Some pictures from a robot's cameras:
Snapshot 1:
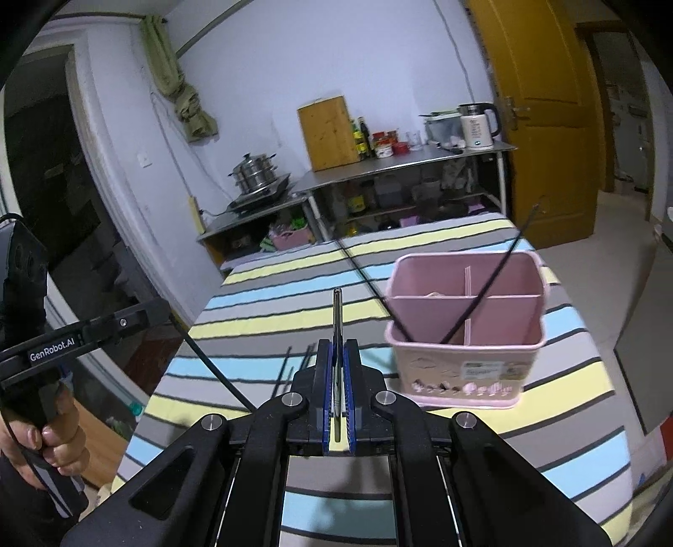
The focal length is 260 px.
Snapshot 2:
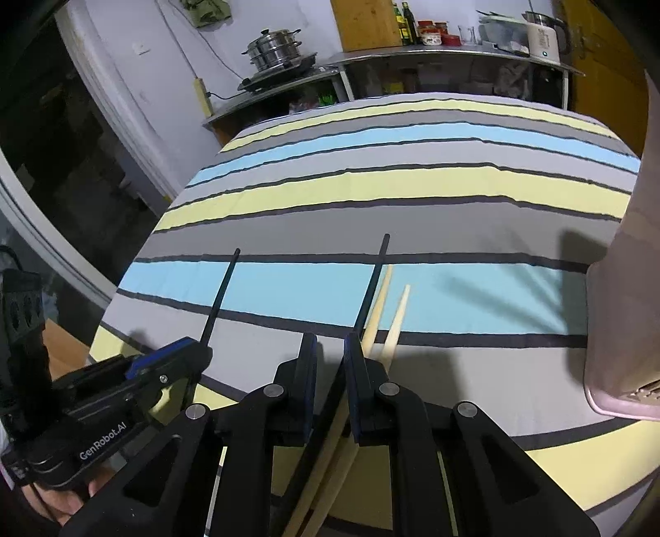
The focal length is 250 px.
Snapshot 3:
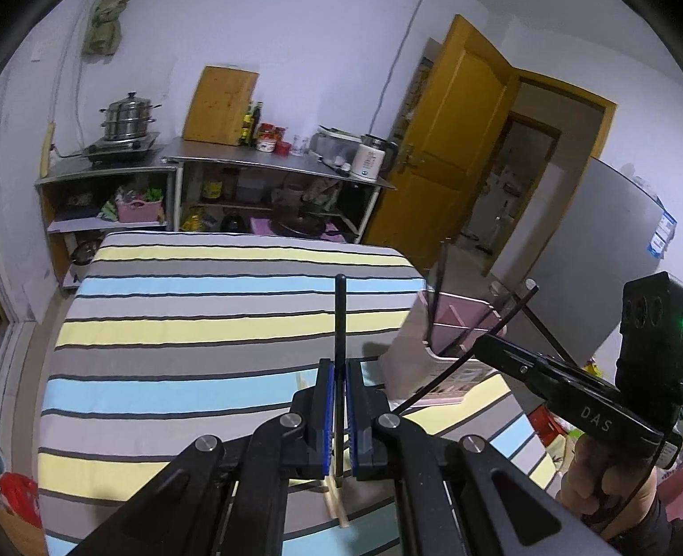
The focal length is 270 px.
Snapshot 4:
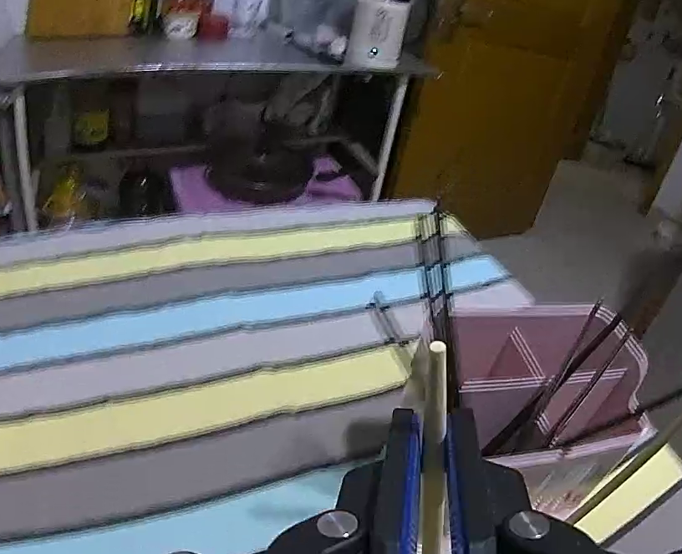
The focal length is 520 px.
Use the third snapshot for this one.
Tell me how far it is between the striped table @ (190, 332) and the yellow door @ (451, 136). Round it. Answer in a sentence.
The distance of the striped table @ (190, 332) from the yellow door @ (451, 136) is about 176 cm.
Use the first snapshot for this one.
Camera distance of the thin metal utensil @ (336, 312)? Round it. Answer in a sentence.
The thin metal utensil @ (336, 312) is at a depth of 14 cm.
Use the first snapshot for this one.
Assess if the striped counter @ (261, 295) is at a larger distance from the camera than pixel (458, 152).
No
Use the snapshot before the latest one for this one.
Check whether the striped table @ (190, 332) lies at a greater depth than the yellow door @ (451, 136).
No
